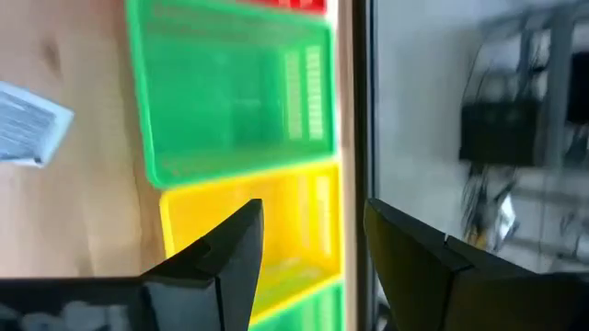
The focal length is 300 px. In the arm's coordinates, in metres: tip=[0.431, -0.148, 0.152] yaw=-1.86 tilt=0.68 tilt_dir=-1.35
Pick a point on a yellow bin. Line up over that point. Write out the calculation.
Yellow bin: pixel (275, 229)
Spot straight below the gripper: (215, 185)
Error right in the picture ≈ 0.084 m
Error up in the picture ≈ -0.054 m
Picture right, in the arm's axes = (cos(yaw), sin(yaw)) = (cos(-1.86), sin(-1.86)) = (-0.285, -0.958)
Picture up, in the arm's axes = (-sin(yaw), cos(yaw)) = (0.958, -0.285)
Move = error right × picture right + error up × picture up = 0.084 × (-0.285, -0.958) + (-0.054) × (0.958, -0.285) = (-0.076, -0.065) m
Goal = tip + move = (0.431, -0.148) + (-0.076, -0.065) = (0.355, -0.213) m
Distance to move = √((-0.076)² + (-0.065)²) = 0.100 m
Lined up already (within 0.02 m)? 0.100 ≥ 0.02, so no
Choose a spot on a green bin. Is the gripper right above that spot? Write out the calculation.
Green bin: pixel (230, 101)
Spot straight below the gripper: (215, 185)
Error right in the picture ≈ 0.034 m
Error up in the picture ≈ 0.064 m
Picture right, in the arm's axes = (cos(yaw), sin(yaw)) = (cos(-1.86), sin(-1.86)) = (-0.285, -0.958)
Picture up, in the arm's axes = (-sin(yaw), cos(yaw)) = (0.958, -0.285)
Move = error right × picture right + error up × picture up = 0.034 × (-0.285, -0.958) + 0.064 × (0.958, -0.285) = (0.052, -0.051) m
Goal = tip + move = (0.431, -0.148) + (0.052, -0.051) = (0.483, -0.199) m
Distance to move = √(0.052² + (-0.051)²) = 0.073 m
Lined up (within 0.02 m)? 0.073 ≥ 0.02, so no
